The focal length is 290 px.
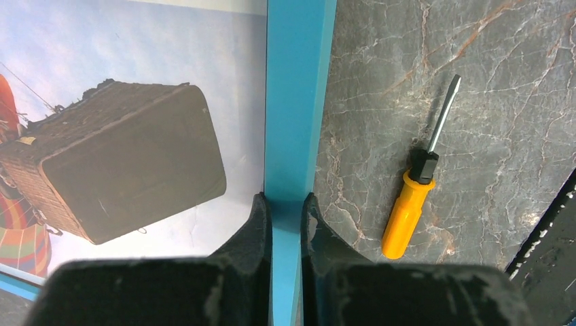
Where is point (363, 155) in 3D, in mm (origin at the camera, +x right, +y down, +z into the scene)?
(46, -5, 192)

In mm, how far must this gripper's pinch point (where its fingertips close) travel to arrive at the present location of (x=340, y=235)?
98

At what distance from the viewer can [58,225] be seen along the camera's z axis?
23.8 centimetres

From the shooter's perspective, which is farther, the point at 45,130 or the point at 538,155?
the point at 45,130

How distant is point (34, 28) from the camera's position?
170mm

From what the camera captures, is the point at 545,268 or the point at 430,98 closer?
the point at 430,98

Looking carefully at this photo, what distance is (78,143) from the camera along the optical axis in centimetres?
19.3

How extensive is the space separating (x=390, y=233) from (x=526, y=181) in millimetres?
88

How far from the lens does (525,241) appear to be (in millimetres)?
202

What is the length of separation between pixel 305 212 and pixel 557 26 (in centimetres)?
14.8

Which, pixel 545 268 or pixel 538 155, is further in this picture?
pixel 545 268

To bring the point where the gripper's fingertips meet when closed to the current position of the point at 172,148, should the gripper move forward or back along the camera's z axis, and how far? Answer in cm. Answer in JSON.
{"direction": "forward", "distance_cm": 3.4}

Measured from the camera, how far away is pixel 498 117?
0.536ft

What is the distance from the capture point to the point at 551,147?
0.546 ft

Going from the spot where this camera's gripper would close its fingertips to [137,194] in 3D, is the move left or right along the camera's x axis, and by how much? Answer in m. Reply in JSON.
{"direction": "left", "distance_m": 0.106}

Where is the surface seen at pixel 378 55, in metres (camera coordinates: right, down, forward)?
(0.047, -0.059, 0.159)

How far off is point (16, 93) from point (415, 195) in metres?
0.264

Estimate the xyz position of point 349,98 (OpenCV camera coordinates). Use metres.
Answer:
(0.034, -0.039, 0.174)

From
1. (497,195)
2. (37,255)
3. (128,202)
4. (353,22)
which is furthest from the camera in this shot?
(37,255)

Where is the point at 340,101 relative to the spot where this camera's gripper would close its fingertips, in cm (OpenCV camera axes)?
(3.1, -5.6, 2.6)

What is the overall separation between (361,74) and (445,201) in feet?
0.344

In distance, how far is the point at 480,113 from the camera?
6.46 inches

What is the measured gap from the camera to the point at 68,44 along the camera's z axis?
170 mm

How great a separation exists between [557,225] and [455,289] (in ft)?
0.734

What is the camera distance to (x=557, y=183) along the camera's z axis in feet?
0.580

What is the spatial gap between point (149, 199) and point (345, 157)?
13.8 centimetres

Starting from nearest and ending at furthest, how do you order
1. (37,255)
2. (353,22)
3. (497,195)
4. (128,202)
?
(353,22) < (497,195) < (128,202) < (37,255)
